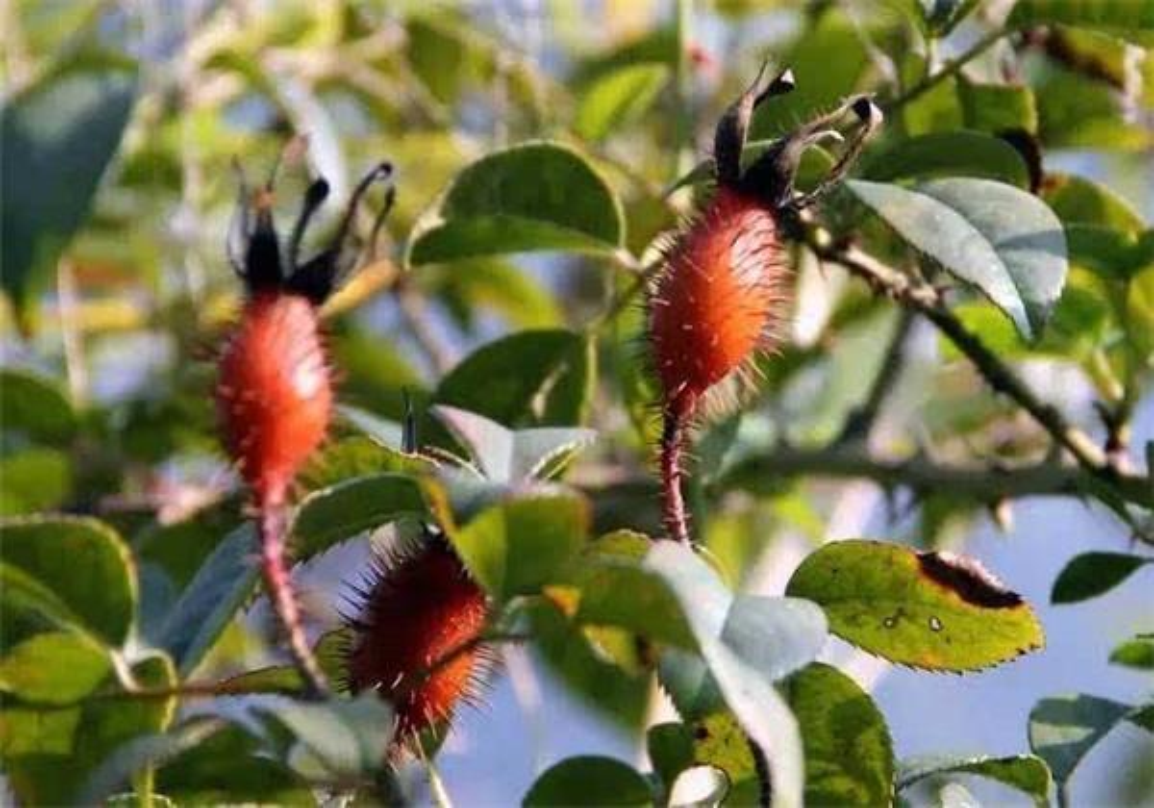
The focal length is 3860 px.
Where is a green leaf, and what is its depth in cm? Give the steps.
Location: (916, 605)
Edges: (795, 572), (1043, 641)
Apparent size = sqrt((1043 - 795)^2 + (641 - 572)^2) = 257 px
Actual size: about 2.5 cm
Distance = focal length * actual size / apparent size = 3860 * 2.5 / 257 = 37.5 cm
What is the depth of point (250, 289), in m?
0.39
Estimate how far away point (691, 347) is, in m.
0.39
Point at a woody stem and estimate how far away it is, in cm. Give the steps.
Location: (287, 597)
Edges: (262, 505), (314, 695)
Apparent size = sqrt((314 - 262)^2 + (695 - 505)^2) = 197 px
Actual size: about 1.8 cm
Distance = focal length * actual size / apparent size = 3860 * 1.8 / 197 = 35.3 cm
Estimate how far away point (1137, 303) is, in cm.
49.3
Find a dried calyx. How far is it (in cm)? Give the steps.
Location: (787, 147)
Edges: (716, 160), (879, 124)
Apparent size = sqrt((879 - 716)^2 + (160 - 124)^2) = 167 px
Actual size: about 1.7 cm
Distance = focal length * actual size / apparent size = 3860 * 1.7 / 167 = 39.3 cm
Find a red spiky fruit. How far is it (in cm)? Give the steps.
Location: (716, 297)
Edges: (676, 410), (752, 195)
Apparent size = sqrt((752 - 676)^2 + (410 - 195)^2) = 228 px
Actual size: about 2.3 cm
Distance = focal length * actual size / apparent size = 3860 * 2.3 / 228 = 38.9 cm
